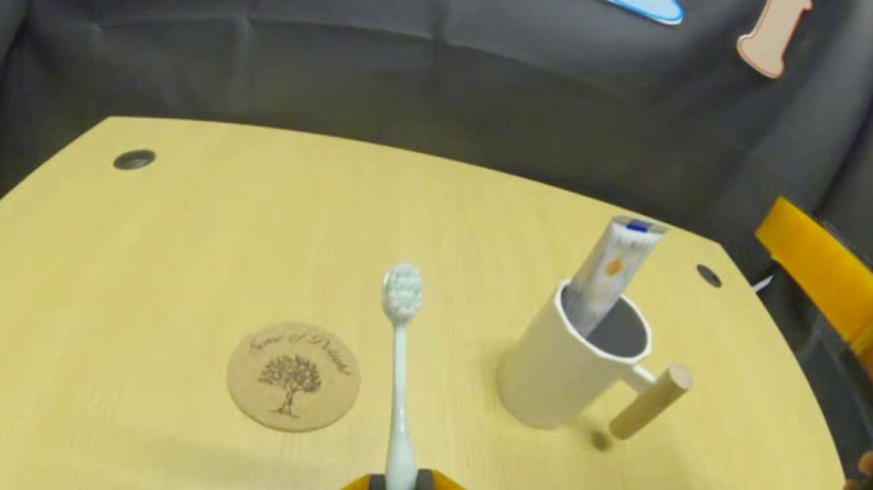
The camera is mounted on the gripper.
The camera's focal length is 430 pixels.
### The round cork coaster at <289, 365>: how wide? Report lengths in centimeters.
10.7 cm.

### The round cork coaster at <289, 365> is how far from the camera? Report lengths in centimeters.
33.7 cm.

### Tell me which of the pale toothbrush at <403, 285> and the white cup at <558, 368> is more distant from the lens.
The white cup.

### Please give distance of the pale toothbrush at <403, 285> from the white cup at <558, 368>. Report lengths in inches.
7.7 in.

